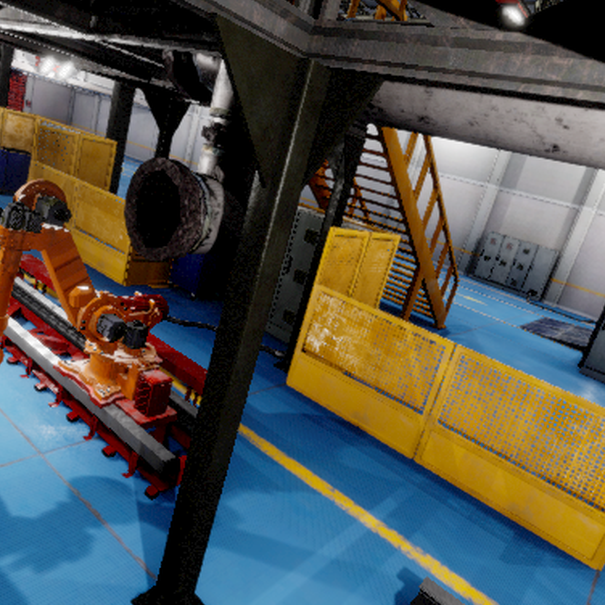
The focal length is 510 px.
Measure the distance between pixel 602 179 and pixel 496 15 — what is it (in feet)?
71.3

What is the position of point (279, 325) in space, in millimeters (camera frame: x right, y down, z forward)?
(-421, 397, 8820)

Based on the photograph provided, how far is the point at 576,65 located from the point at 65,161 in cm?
1201

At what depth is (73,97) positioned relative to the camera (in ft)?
139

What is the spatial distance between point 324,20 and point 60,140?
10851mm

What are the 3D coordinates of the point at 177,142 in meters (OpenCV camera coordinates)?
(-8.63, -10.99, 34.94)

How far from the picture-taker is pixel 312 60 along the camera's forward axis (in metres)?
2.38

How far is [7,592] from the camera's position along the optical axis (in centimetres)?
311

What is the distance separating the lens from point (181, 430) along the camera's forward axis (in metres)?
4.99

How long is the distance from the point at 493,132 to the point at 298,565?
3.41m

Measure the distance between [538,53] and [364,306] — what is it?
457 centimetres

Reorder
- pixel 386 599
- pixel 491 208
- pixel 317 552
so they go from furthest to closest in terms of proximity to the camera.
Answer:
pixel 491 208 → pixel 317 552 → pixel 386 599

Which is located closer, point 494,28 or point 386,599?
point 494,28

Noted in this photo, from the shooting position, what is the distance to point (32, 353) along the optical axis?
17.6 ft

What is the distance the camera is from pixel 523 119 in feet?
7.02

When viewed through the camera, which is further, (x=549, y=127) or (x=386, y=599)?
(x=386, y=599)

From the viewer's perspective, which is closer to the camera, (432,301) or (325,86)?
(325,86)

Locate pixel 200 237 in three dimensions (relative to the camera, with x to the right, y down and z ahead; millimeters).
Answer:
(-604, -382, 2983)

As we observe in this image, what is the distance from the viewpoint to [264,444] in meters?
5.54

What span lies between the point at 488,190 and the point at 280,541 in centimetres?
2164

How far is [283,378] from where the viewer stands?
7.33 meters

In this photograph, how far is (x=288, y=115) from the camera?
96.7 inches

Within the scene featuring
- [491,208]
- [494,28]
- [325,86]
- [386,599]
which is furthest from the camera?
[491,208]
